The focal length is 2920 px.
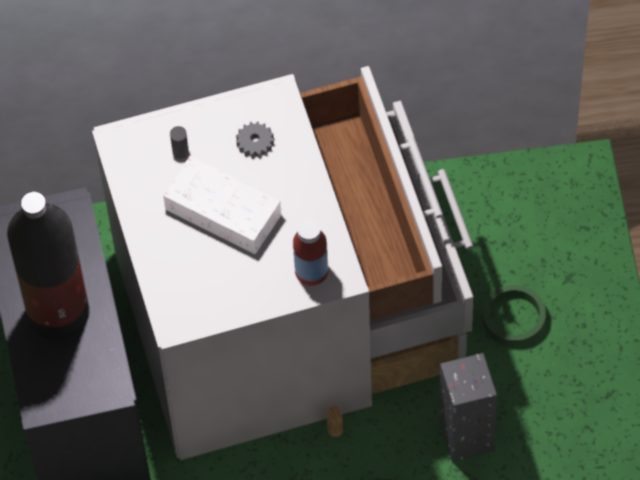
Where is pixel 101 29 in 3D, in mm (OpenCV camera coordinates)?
(-340, -328, 4548)

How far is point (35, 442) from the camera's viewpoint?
4.047 m

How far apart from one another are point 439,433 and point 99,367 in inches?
22.00

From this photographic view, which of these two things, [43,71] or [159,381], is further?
[43,71]

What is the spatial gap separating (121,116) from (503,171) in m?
0.668

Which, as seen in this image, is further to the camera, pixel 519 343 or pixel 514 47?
pixel 514 47

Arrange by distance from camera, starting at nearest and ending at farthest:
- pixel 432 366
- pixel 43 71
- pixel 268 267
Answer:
pixel 268 267 < pixel 432 366 < pixel 43 71

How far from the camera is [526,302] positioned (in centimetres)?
440.9

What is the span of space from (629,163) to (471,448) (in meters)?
1.382

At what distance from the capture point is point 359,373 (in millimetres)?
4227

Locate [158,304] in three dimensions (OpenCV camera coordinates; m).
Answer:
(-0.222, 0.089, 4.014)

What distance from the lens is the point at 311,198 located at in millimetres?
4088

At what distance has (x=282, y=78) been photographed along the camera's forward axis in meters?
4.184

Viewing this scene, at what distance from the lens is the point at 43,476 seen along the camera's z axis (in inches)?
163.22

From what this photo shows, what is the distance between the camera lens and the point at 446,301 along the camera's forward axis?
426.7 cm

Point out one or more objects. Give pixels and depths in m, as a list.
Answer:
- bottle (310, 253): 3.945 m

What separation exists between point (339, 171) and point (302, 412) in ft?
1.177

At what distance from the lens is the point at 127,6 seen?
450.1cm
